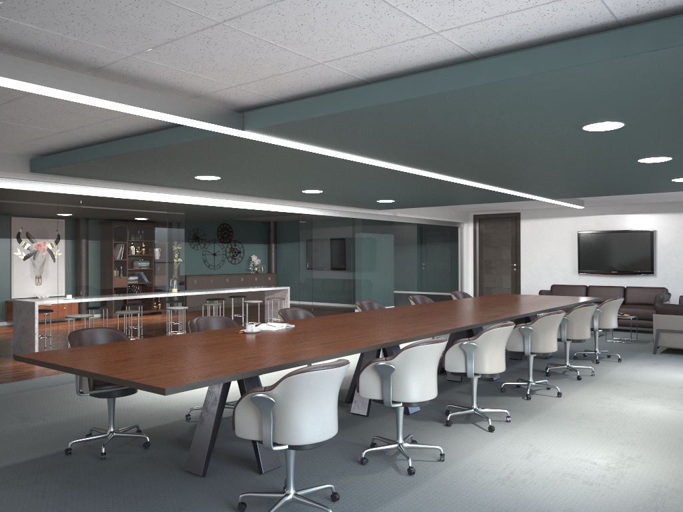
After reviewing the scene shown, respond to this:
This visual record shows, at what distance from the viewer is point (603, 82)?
8.82 feet

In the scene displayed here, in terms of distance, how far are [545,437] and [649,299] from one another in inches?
272

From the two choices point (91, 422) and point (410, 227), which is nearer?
point (91, 422)

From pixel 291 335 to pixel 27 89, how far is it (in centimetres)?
215

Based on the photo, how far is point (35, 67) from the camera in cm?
270

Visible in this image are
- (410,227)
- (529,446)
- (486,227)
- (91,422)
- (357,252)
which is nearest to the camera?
(529,446)

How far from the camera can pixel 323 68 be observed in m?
2.98

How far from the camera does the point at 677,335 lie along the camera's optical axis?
7392 millimetres

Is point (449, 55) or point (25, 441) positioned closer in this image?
point (449, 55)

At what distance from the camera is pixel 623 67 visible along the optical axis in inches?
97.7

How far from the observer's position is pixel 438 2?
2.21 metres

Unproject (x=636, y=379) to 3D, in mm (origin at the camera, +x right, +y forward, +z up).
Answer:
(2969, 5951, -1245)

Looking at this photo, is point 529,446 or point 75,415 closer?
point 529,446

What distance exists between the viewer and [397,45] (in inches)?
105

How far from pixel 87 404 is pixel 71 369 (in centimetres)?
240

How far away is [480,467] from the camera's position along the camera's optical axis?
3.48m

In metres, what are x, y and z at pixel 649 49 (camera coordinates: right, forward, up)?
(1.19, 2.29, 0.80)

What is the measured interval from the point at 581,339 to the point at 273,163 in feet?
11.6

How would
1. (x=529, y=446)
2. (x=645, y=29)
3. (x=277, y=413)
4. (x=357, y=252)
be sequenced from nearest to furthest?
(x=645, y=29) → (x=277, y=413) → (x=529, y=446) → (x=357, y=252)

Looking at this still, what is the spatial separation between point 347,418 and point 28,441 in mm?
2232

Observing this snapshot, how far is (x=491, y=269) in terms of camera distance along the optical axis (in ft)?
41.0

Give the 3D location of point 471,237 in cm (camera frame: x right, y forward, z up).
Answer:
(280, 1272, 39)

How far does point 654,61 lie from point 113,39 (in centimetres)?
227
